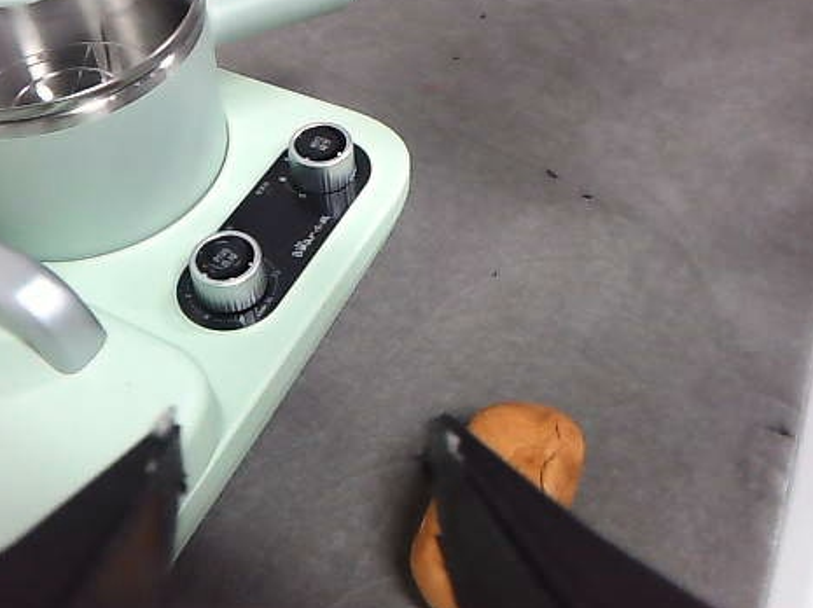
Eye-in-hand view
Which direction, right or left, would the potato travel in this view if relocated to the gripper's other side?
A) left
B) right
A

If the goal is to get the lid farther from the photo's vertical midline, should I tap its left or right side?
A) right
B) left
A

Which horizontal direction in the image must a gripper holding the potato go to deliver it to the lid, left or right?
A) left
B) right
A

